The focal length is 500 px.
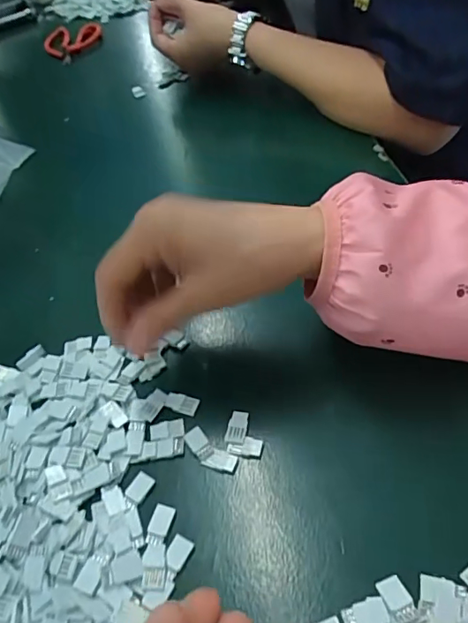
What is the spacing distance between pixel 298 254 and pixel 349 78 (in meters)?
0.291

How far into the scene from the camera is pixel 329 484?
0.934 ft

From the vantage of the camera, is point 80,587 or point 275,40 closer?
point 80,587

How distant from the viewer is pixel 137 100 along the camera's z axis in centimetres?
61.3

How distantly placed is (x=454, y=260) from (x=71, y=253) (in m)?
0.431

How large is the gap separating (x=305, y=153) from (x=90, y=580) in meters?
0.433

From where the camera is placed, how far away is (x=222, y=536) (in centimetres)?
26.8

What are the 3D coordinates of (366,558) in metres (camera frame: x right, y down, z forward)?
(0.067, 0.125, 0.254)

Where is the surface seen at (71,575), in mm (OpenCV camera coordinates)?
(-82, 134, 254)

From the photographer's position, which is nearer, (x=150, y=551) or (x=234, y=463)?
(x=150, y=551)

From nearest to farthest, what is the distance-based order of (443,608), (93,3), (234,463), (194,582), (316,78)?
(443,608), (194,582), (234,463), (316,78), (93,3)

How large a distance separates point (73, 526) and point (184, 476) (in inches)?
2.53

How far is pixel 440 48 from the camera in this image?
0.415 m

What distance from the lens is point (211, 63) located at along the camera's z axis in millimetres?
555

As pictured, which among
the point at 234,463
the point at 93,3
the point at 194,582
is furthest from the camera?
the point at 93,3

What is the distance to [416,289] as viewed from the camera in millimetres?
252

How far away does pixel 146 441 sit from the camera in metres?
0.306

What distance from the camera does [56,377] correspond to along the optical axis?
1.133ft

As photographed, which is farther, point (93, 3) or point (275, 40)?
point (93, 3)

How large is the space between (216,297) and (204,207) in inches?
1.91

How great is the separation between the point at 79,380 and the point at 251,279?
154 millimetres

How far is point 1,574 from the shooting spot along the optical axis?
25.2 centimetres

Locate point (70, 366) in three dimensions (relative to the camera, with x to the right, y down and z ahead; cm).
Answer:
(-11.4, 3.9, 35.0)
